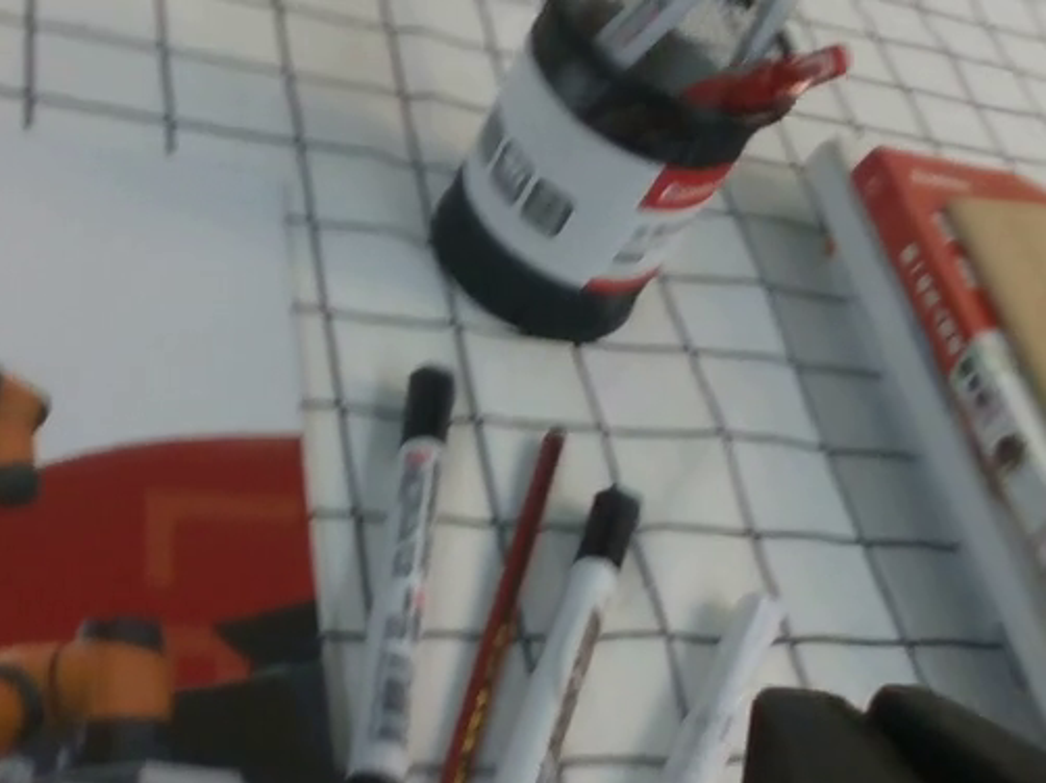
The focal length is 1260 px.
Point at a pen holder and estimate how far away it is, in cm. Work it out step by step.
Location: (594, 165)
Edge pixels: (483, 133), (678, 237)
Size in pixels = sqrt((678 - 483)**2 + (237 - 133)**2) = 221 px
Real size ~ 7.3 cm
Distance = focal length * real size / size in pixels = 1260 * 7.3 / 221 = 41.6 cm
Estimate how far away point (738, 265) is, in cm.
51.0
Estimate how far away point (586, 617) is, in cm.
36.6
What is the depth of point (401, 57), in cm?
51.4
